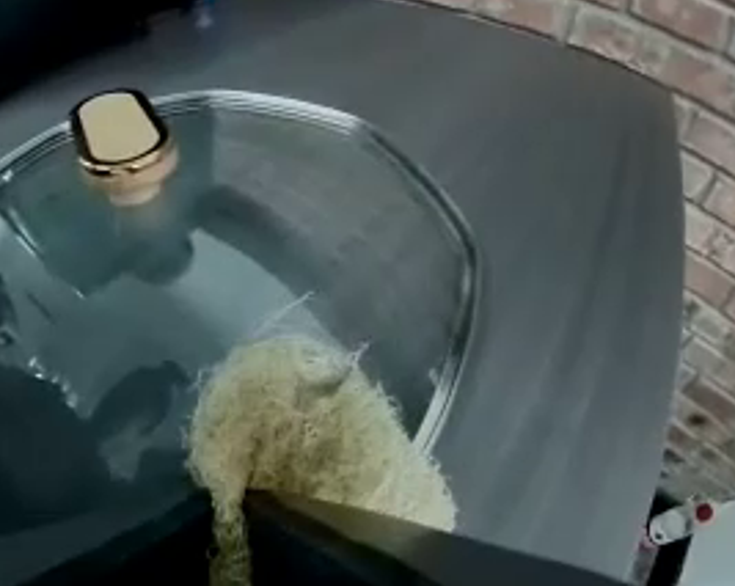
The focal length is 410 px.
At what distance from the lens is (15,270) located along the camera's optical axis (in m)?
0.16

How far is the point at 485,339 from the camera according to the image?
0.18m

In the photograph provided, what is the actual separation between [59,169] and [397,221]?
22.0 centimetres

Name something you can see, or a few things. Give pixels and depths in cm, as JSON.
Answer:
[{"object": "lid", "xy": [268, 237], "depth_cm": 19.8}]

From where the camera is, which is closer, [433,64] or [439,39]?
[433,64]

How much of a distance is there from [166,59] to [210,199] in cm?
25.2

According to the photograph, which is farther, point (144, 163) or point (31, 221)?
point (31, 221)

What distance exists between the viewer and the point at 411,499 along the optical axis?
118mm

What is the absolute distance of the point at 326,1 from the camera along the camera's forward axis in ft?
1.66

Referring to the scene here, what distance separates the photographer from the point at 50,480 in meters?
0.11

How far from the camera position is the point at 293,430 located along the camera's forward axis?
0.12 metres

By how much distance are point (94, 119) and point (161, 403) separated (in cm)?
11.6

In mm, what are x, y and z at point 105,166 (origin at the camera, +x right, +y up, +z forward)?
(-84, 43, 114)

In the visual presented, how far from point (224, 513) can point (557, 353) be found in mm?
147

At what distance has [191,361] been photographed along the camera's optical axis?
0.15 m

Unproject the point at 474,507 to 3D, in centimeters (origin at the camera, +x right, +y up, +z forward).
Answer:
(3.8, -7.0, 13.4)

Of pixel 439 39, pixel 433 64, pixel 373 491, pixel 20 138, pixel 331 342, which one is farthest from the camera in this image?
pixel 439 39

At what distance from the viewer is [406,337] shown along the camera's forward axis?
174 millimetres
